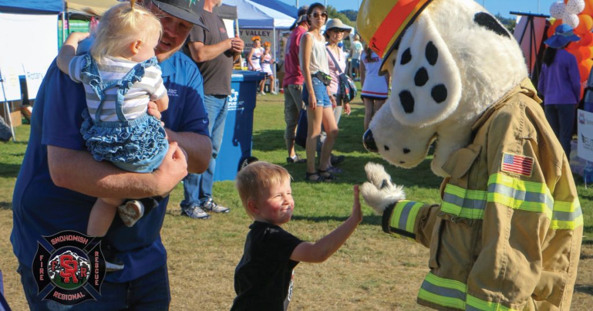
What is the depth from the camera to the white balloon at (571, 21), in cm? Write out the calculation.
Edges: (562, 21), (579, 21)
Physical size parallel to the image plane ~ 25.9 cm
Size in the image = 579 - 562 = 17 px
Focal length ~ 620 px
Distance from the camera = focal length * physical size / size in the image = 620 * 25.9 / 17 = 944.6 cm
